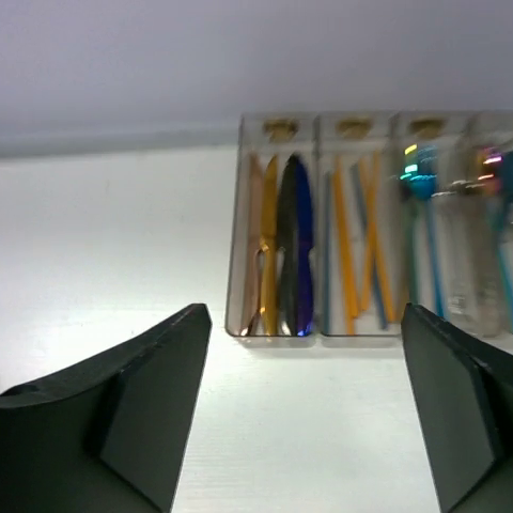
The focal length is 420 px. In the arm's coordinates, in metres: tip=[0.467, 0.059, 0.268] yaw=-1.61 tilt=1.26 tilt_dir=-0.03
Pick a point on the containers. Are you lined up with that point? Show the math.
Containers: at (234, 316)
Going straight down, the gripper lands at: (315, 390)
Gap right in the image ≈ -0.081 m
Gap up in the image ≈ 0.070 m
Image right, in the arm's axes = (cos(yaw), sin(yaw)) = (cos(-1.61), sin(-1.61)) = (-0.039, -0.999)
Image up, in the arm's axes = (-sin(yaw), cos(yaw)) = (0.999, -0.039)
Move = gap right · image right + gap up · image up = -0.081 · (-0.039, -0.999) + 0.070 · (0.999, -0.039) = (0.073, 0.078) m
New position = tip + move = (0.467, 0.059) + (0.073, 0.078) = (0.540, 0.137) m
Length of the move = √(0.073² + 0.078²) = 0.107 m
Lined up (within 0.02 m)? 0.107 ≥ 0.02, so no
